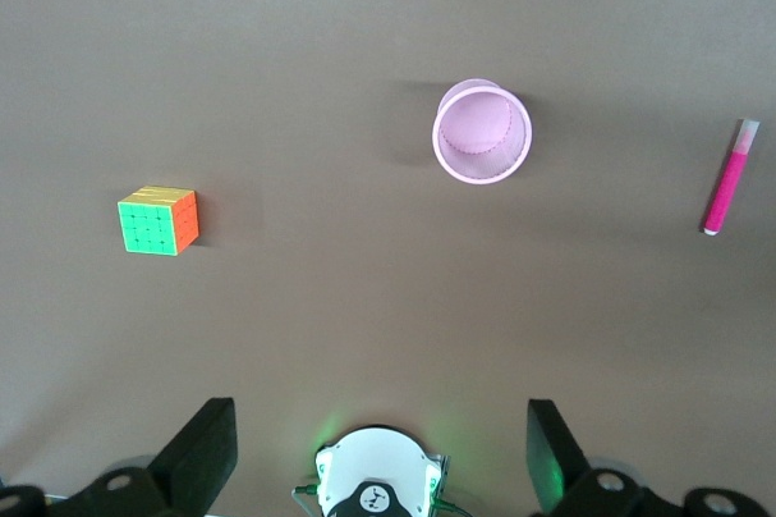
Query: how far in front of the tool tip is the pink cup, along the approach
Result: Still 39.1 cm.
Query: Tell me the horizontal and vertical moves to align the end effector with the pink cup.
Result: 8.6 cm right and 14.7 cm up should do it.
